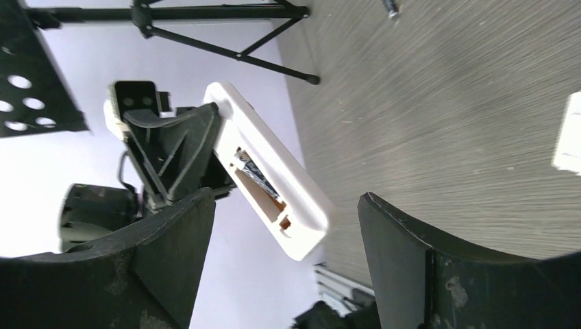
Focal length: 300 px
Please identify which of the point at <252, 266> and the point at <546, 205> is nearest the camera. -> The point at <546, 205>.
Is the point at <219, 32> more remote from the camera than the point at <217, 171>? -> Yes.
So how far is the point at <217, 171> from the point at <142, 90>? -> 4.9 in.
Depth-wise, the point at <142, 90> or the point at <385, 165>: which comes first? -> The point at <142, 90>.
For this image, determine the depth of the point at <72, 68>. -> 27.1 in.
